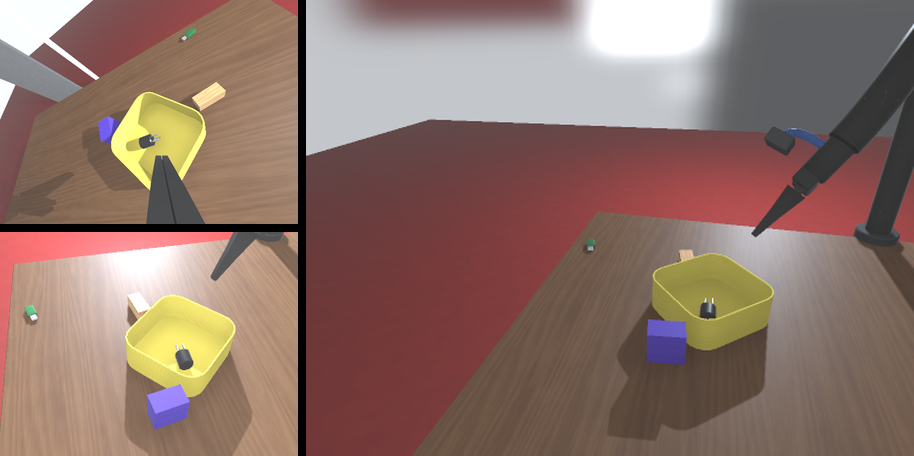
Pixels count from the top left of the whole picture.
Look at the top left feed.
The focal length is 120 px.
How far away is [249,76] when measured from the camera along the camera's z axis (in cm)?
25.6

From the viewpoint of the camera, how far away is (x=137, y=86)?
0.39 m

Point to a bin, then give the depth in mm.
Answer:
[169,130], 286 mm

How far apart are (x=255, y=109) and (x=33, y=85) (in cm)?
228.9

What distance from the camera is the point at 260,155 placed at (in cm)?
20.5

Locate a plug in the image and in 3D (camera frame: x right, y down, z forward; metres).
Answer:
(147, 140), at (-0.002, 0.065, 0.270)

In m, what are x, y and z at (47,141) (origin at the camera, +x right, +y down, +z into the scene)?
(-0.428, 0.124, 0.502)

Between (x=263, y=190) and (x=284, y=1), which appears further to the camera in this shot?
(x=284, y=1)

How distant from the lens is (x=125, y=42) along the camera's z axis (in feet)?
6.06

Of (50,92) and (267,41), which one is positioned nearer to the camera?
(267,41)

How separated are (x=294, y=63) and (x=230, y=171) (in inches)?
9.48

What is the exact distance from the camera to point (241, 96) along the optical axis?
24.9 cm

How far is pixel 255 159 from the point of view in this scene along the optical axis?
0.20 meters

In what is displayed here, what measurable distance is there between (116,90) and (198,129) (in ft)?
1.00

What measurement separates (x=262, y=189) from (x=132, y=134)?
0.887ft

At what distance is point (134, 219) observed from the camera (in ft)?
0.83

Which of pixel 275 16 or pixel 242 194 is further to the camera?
pixel 275 16

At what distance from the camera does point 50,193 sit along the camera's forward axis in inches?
15.15

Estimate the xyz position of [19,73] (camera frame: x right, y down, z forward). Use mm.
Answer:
(-1568, -462, 1442)

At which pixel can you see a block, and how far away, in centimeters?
[209,96], 25.2 centimeters
